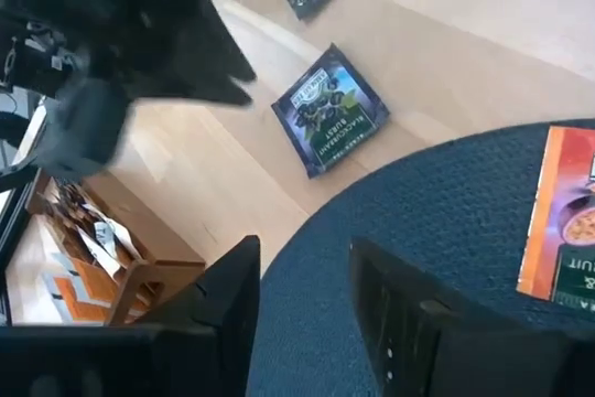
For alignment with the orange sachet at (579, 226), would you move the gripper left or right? Right, I think.
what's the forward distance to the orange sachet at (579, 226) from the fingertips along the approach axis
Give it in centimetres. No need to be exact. Approximately 4 centimetres.
